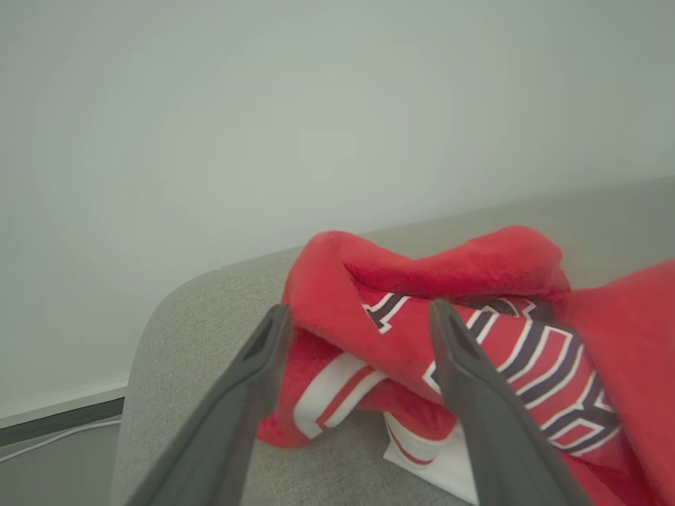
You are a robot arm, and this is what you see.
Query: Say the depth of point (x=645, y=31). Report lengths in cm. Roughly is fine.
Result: Roughly 53 cm.
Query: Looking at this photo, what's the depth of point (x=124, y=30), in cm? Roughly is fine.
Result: Depth: 38 cm.
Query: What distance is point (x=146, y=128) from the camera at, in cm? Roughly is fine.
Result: Maybe 43 cm.
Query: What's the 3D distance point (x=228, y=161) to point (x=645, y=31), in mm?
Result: It's about 678 mm.
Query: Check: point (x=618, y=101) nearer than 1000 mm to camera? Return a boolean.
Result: true
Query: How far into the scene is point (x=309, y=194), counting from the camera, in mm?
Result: Depth: 537 mm.
